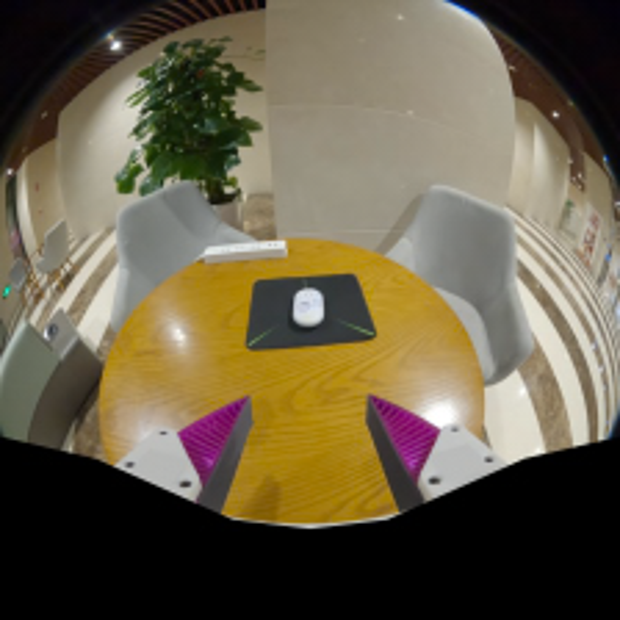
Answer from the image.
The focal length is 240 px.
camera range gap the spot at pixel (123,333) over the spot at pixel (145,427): 5.9 in
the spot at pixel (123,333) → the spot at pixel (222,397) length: 13.4 in
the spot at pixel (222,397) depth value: 14.5 in
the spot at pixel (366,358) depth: 16.6 in
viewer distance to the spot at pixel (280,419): 13.6 in
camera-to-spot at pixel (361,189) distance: 39.1 in
